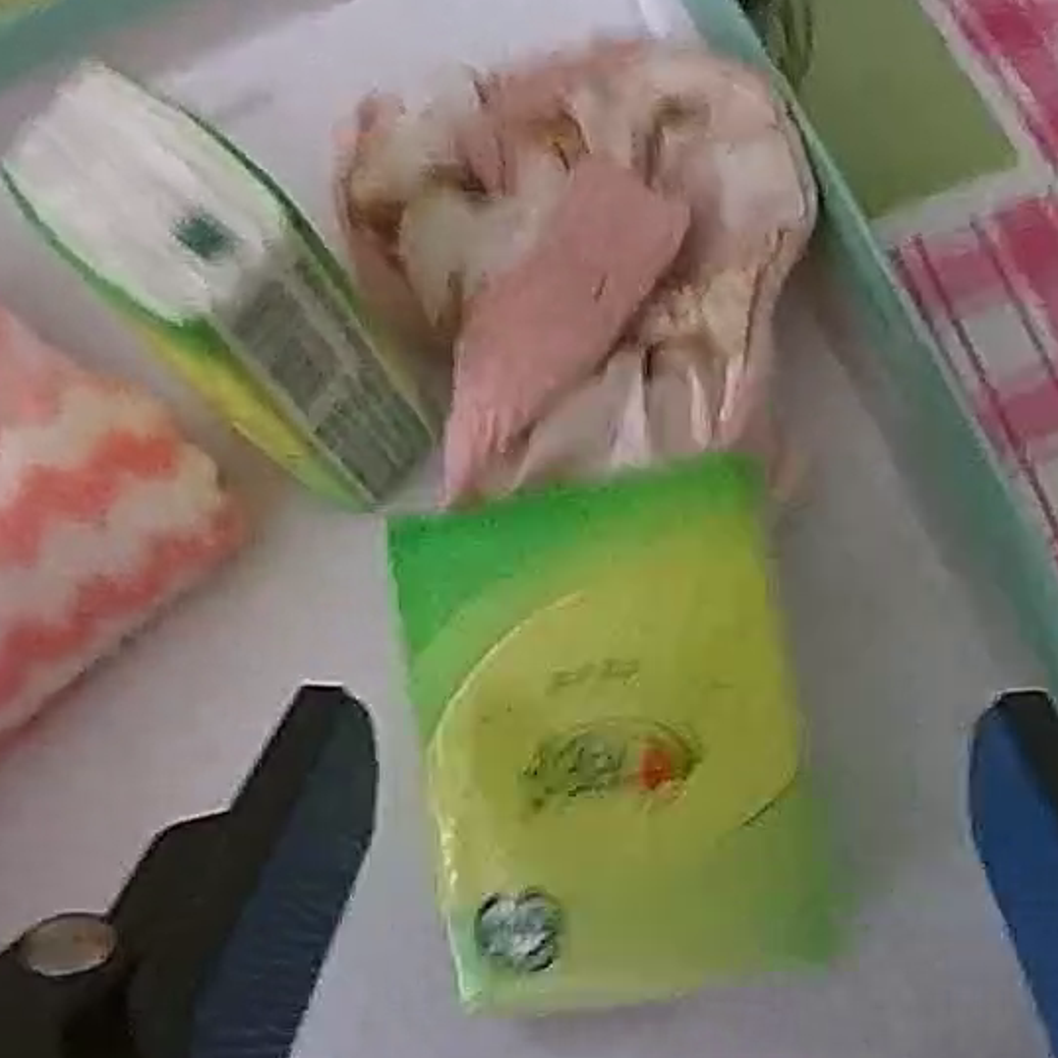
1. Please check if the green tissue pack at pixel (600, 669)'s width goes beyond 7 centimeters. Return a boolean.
False
